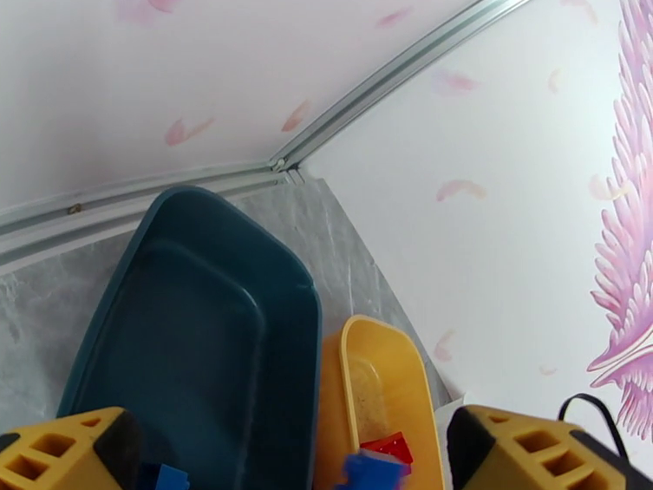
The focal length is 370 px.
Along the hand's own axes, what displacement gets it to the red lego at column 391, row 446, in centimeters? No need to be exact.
Move 9 centimeters right, 22 centimeters down and 13 centimeters forward.
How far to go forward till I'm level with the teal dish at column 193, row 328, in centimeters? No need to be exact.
The teal dish at column 193, row 328 is 16 centimeters ahead.
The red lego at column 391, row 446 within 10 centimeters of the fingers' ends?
no
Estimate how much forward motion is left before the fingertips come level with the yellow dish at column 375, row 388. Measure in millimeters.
About 236 millimeters, forward only.
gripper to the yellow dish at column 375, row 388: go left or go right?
For the yellow dish at column 375, row 388, it's right.
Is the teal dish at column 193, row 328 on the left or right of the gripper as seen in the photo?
Left for the teal dish at column 193, row 328.
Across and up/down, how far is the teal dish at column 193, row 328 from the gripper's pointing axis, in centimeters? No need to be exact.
Shift 8 centimeters left and 10 centimeters down.
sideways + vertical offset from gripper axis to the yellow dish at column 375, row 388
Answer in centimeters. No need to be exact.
It's 10 centimeters right and 25 centimeters down.
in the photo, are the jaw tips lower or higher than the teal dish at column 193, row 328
In the photo, the jaw tips appear lower than the teal dish at column 193, row 328.
